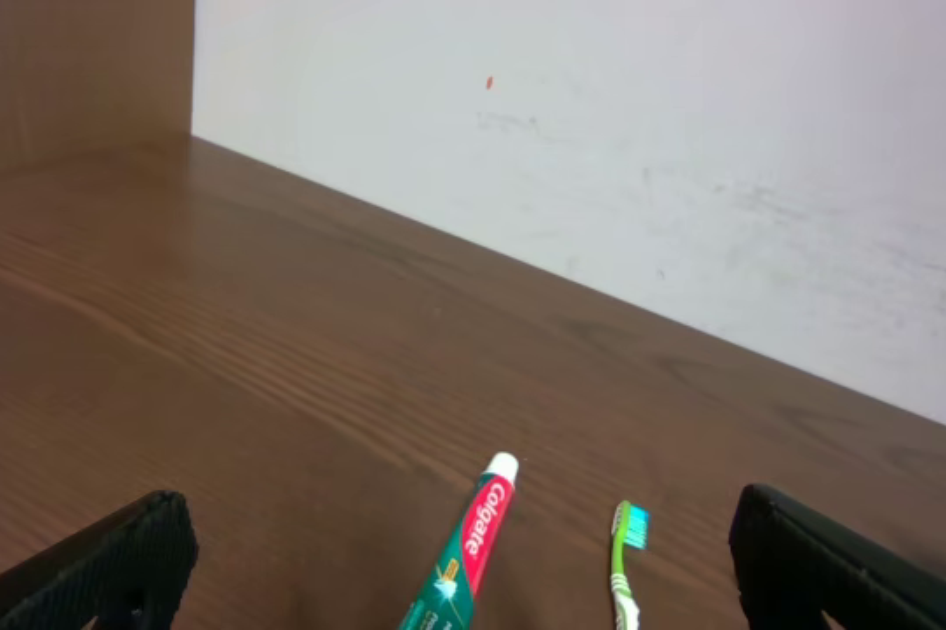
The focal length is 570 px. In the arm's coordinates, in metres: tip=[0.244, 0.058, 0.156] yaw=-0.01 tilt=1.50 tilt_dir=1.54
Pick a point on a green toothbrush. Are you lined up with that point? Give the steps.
Green toothbrush: pixel (629, 522)
Spot straight below the gripper: below the picture
Error right in the picture ≈ 0.155 m
Error up in the picture ≈ 0.159 m
Picture right, in the arm's axes = (cos(yaw), sin(yaw)) = (cos(-0.01), sin(-0.01)) = (1.000, -0.010)
Picture up, in the arm's axes = (-sin(yaw), cos(yaw)) = (0.010, 1.000)
Move = error right * picture right + error up * picture up = 0.155 * (1.000, -0.010) + 0.159 * (0.010, 1.000) = (0.157, 0.157) m
Goal = tip + move = (0.244, 0.058) + (0.157, 0.157) = (0.401, 0.215) m
Distance to move = sqrt(0.157^2 + 0.157^2) = 0.222 m
Lined up (within 0.02 m)? 0.222 >= 0.02, so no
